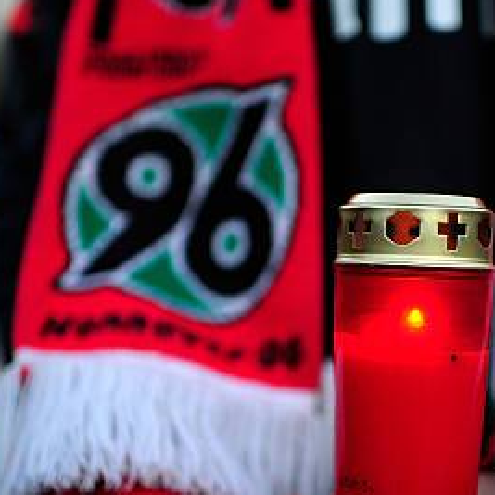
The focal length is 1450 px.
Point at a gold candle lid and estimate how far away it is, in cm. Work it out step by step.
Location: (416, 230)
Edge pixels: (338, 228), (494, 232)
Size in the image = sqrt((494 - 338)**2 + (232 - 228)**2) = 156 px
True size ~ 5.7 cm
Depth = focal length * true size / size in the image = 1450 * 5.7 / 156 = 53.0 cm
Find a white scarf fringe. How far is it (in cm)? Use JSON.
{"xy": [141, 432], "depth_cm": 63.4}
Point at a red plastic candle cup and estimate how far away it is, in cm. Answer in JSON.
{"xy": [412, 371], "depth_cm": 54.2}
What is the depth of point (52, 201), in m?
0.68
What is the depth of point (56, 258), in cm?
67.0
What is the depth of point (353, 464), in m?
0.56
